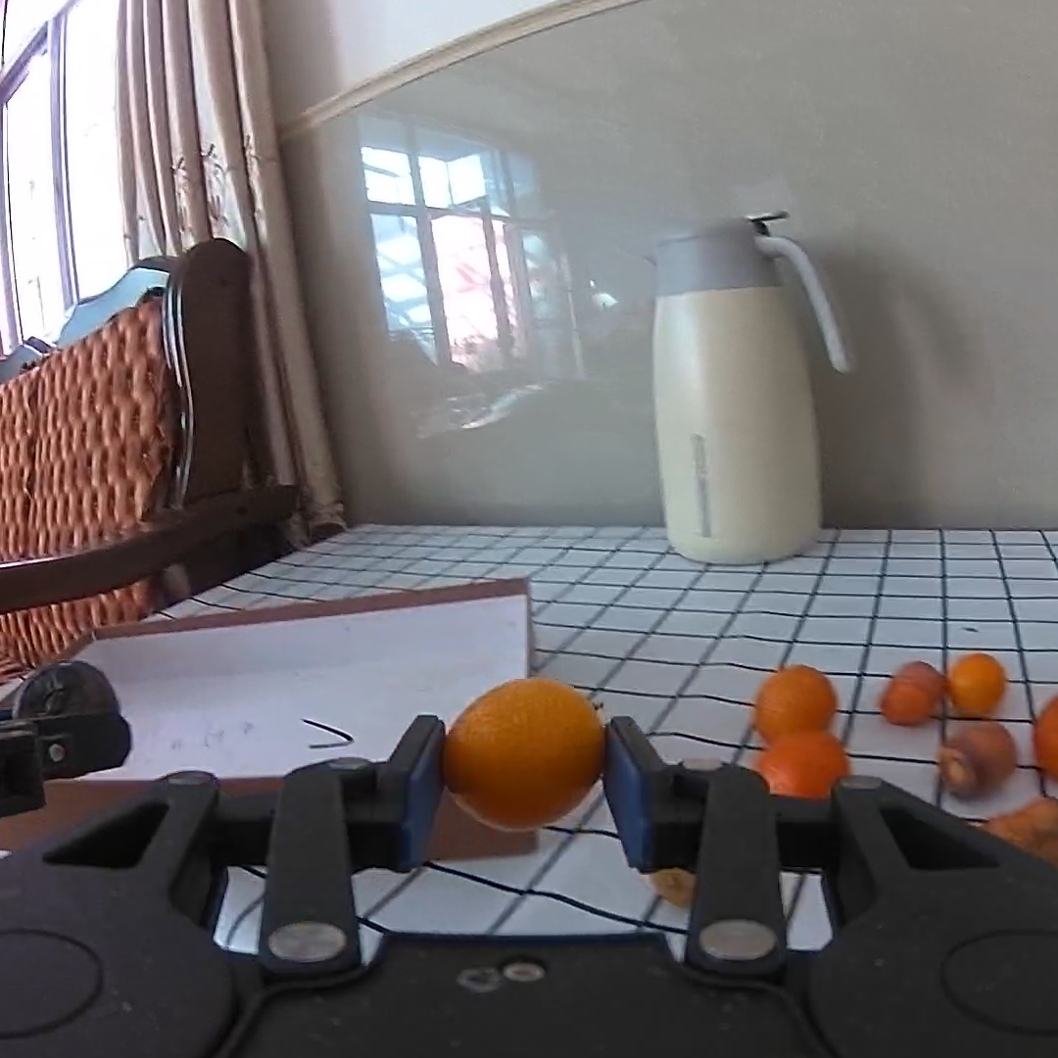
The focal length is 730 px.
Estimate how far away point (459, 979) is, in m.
0.053
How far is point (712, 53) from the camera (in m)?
0.567
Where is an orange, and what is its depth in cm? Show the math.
Location: (523, 750)
Edge pixels: (468, 809), (582, 695)
Span in the image = sqrt((582 - 468)^2 + (809 - 695)^2) = 161 px
Physical span: about 2.9 cm
Depth = focal length * physical span / span in the image = 730 * 2.9 / 161 = 13.1 cm
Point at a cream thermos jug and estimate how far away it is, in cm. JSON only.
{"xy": [730, 365], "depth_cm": 53.1}
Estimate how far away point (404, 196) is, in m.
0.791
